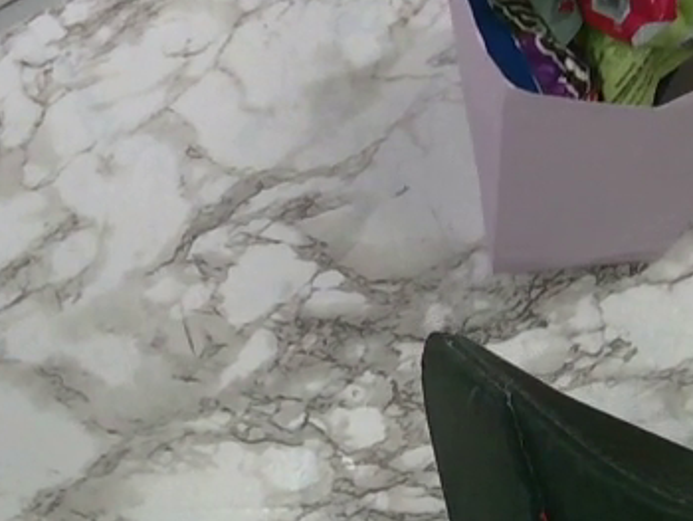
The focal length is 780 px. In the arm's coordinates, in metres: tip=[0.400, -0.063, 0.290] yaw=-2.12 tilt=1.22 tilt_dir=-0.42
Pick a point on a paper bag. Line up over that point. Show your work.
Paper bag: at (622, 153)
Spot straight below the gripper: (391, 451)
Offset right in the image ≈ 0.099 m
Offset up in the image ≈ 0.072 m
Image right, in the arm's axes = (cos(yaw), sin(yaw)) = (cos(-2.12), sin(-2.12)) = (-0.522, -0.853)
Image up, in the arm's axes = (-sin(yaw), cos(yaw)) = (0.853, -0.522)
Move = offset right × image right + offset up × image up = 0.099 × (-0.522, -0.853) + 0.072 × (0.853, -0.522) = (0.010, -0.122) m
New position = tip + move = (0.400, -0.063) + (0.010, -0.122) = (0.410, -0.185) m
Length of the move = √(0.010² + (-0.122)²) = 0.122 m
Lined up already (within 0.02 m)? 0.122 ≥ 0.02, so no
